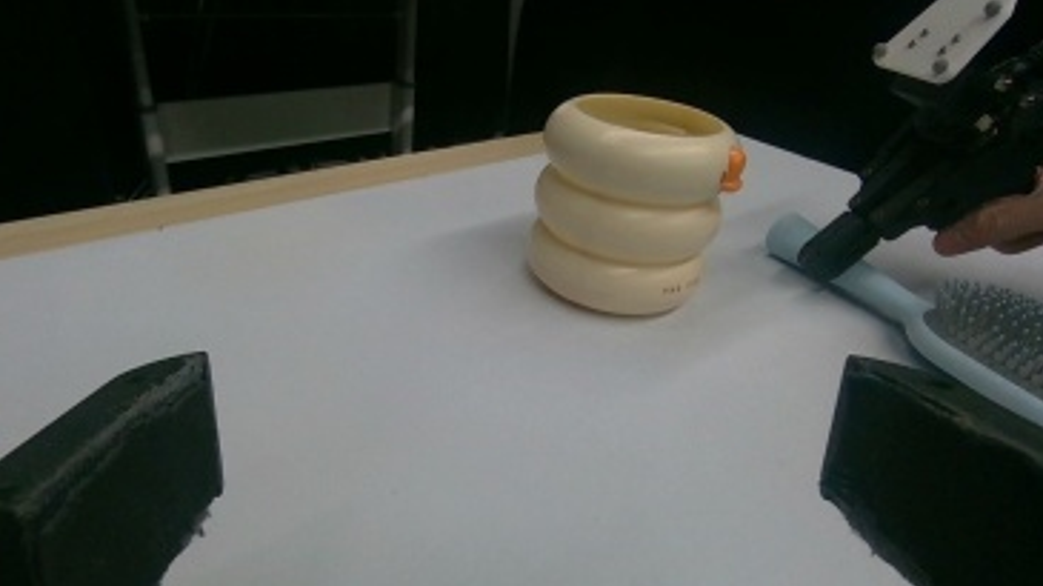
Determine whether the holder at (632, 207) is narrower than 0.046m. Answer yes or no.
No.

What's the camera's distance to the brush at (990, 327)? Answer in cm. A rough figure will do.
32

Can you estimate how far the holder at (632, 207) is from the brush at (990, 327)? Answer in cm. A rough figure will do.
20

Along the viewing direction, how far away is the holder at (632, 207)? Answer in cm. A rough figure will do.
30

